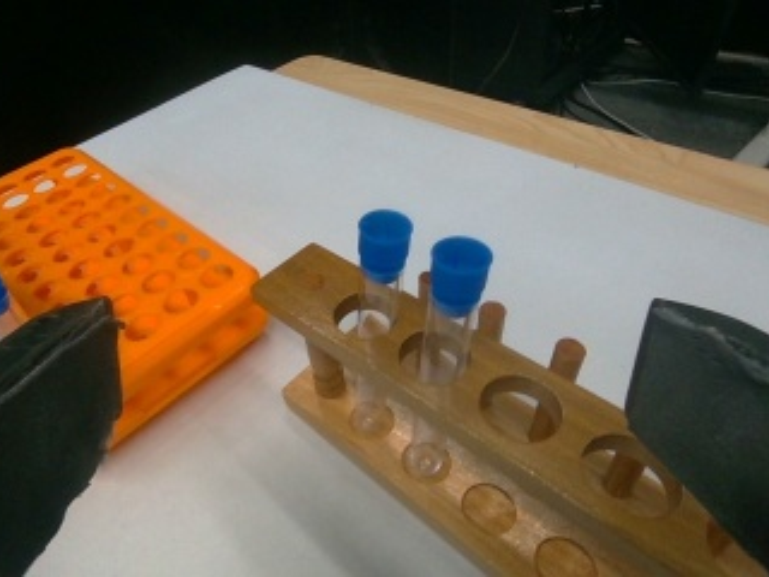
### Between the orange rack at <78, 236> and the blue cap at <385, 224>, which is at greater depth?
orange rack

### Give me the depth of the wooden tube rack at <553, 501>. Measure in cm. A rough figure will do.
14

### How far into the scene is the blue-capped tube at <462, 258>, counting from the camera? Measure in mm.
143

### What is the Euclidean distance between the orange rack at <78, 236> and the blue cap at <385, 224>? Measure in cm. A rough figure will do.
23

